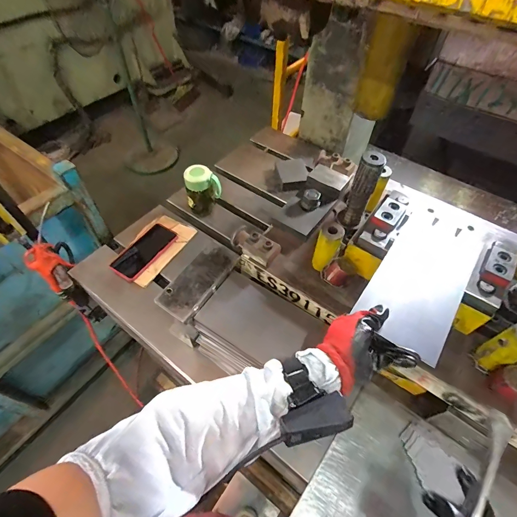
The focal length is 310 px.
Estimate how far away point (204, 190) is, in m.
0.768
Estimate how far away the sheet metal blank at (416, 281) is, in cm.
47.7
